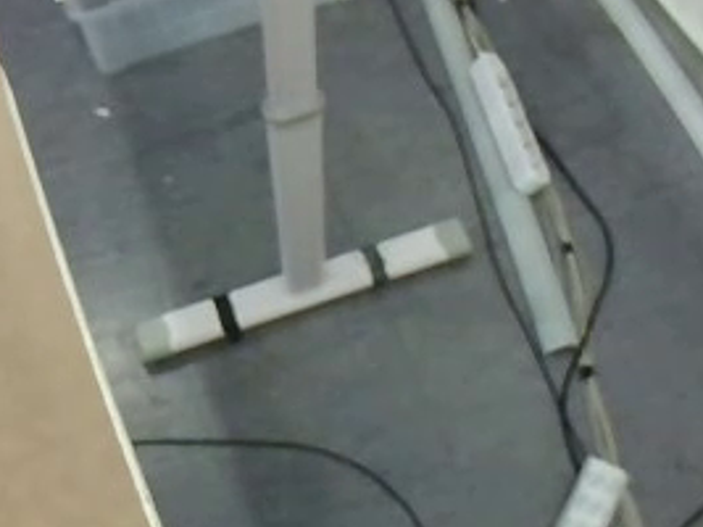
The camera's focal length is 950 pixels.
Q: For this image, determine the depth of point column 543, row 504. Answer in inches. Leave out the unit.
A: 49.1
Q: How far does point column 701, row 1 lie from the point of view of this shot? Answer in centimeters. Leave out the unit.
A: 149.3
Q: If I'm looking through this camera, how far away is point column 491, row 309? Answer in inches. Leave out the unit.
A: 54.6
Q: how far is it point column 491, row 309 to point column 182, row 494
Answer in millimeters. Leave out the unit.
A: 512
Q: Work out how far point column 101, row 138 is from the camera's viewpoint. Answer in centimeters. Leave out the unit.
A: 153.0
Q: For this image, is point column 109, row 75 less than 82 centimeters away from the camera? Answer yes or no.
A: no
